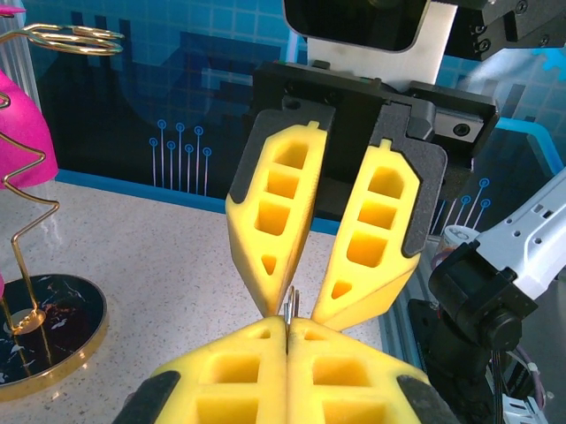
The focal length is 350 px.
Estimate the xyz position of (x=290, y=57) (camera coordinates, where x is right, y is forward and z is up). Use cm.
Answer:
(1.3, 57.1, 25.6)

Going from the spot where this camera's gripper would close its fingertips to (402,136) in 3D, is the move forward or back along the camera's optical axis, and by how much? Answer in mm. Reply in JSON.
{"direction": "forward", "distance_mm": 24}

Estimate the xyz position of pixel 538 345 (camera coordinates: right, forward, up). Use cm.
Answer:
(34.5, 46.0, -18.1)

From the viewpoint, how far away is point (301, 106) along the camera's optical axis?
13.0cm

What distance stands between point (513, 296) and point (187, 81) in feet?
1.897

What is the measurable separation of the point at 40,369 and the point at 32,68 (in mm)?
571

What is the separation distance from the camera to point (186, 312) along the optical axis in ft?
1.402

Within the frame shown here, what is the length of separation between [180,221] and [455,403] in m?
0.476

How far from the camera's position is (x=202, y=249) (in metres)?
0.543

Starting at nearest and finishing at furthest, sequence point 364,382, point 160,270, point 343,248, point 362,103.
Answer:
point 364,382 < point 343,248 < point 362,103 < point 160,270

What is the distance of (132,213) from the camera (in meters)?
0.608

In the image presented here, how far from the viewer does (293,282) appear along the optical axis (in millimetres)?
504

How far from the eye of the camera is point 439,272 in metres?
0.368

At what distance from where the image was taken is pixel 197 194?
2.361 feet

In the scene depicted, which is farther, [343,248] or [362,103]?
[362,103]

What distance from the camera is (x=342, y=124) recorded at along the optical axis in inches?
5.39

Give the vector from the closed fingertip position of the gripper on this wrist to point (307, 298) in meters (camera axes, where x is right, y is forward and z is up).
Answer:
(0.033, 0.387, -0.086)

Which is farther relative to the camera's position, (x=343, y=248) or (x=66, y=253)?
(x=66, y=253)

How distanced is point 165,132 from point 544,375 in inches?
27.53

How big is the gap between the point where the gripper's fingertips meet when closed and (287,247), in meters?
0.026

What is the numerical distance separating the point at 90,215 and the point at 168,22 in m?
0.352

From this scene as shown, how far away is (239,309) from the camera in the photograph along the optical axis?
1.458 ft

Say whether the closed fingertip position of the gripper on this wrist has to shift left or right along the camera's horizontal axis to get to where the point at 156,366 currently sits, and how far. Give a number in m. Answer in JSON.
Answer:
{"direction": "left", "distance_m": 0.135}

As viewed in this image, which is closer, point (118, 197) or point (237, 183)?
point (237, 183)

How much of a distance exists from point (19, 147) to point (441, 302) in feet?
1.454

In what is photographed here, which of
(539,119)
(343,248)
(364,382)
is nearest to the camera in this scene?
(364,382)

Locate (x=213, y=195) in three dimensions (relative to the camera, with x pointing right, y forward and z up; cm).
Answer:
(-14.4, 71.6, 3.3)
